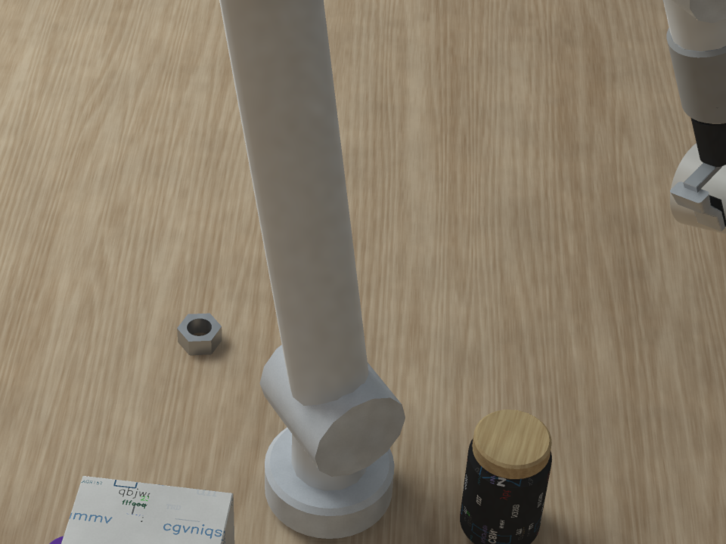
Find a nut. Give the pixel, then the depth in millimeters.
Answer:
(197, 326), 1335 millimeters

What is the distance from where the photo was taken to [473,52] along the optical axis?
5.420 ft

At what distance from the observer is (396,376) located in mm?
1312

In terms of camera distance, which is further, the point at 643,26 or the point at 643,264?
the point at 643,26

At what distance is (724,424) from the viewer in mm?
1288

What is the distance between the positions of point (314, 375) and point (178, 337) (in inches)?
10.53

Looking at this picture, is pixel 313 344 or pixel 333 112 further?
pixel 313 344

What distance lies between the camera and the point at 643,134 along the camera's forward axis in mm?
1562

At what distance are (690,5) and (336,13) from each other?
0.664 m

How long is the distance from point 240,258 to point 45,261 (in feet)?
0.559

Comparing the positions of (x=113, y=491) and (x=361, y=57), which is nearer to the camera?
(x=113, y=491)

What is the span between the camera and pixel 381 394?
111.4cm

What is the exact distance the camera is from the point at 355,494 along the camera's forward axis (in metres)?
1.176

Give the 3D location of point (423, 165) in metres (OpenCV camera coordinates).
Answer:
(0.057, -0.102, 1.514)

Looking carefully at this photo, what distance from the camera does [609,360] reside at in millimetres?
1335

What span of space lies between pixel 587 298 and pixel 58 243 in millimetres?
471

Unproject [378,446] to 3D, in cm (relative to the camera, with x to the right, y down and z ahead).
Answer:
(1.1, 12.6, 114.6)

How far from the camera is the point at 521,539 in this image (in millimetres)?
1171
